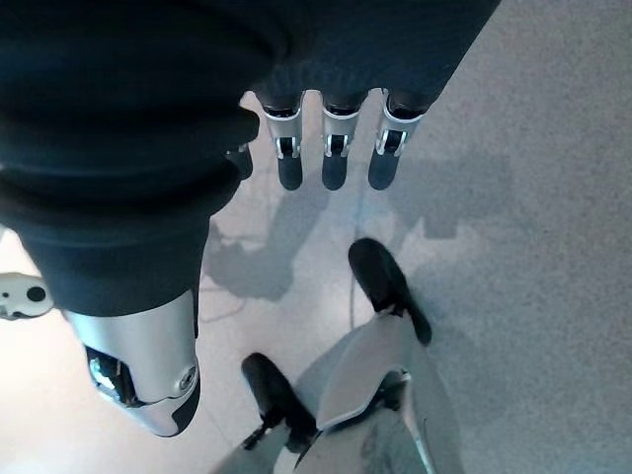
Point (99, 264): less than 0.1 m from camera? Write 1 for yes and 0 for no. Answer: 1
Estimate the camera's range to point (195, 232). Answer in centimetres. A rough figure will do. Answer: 8 cm
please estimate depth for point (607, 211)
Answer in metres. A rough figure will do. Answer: 0.42 m
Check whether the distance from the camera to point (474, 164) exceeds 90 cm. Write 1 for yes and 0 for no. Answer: 0
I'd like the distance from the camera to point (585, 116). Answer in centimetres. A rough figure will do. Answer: 43 cm
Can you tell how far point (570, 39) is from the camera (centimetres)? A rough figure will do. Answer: 43 cm
